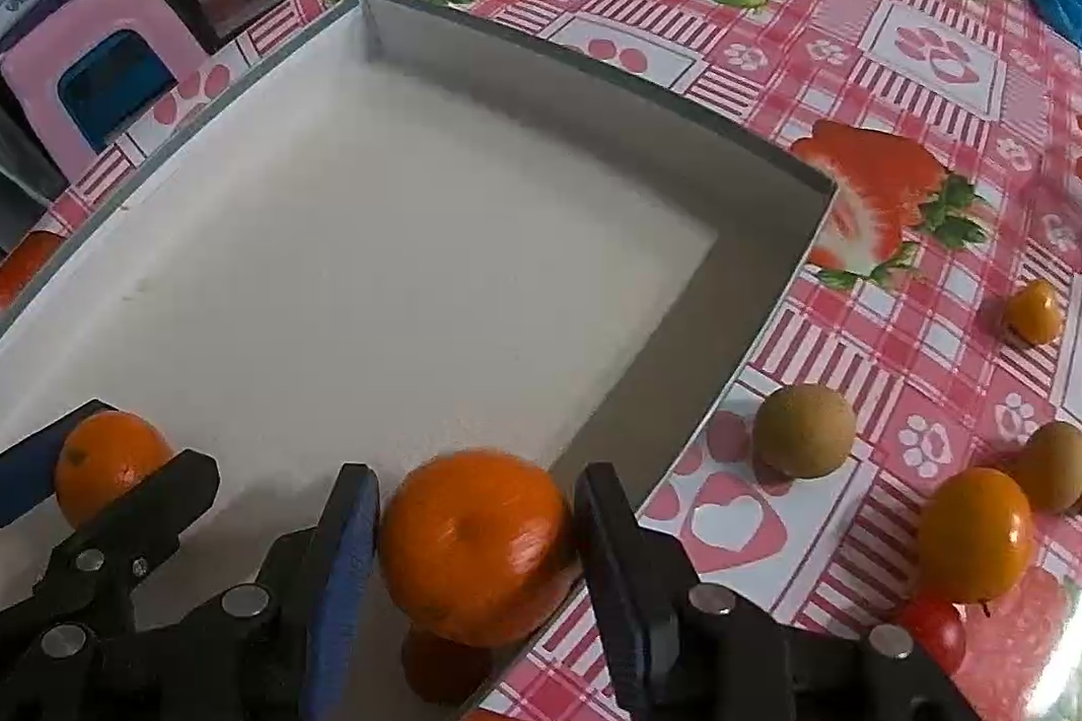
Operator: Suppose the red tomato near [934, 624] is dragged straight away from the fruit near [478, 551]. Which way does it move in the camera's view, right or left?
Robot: right
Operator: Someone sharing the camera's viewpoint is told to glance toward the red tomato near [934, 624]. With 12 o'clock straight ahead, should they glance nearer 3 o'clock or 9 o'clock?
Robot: 3 o'clock
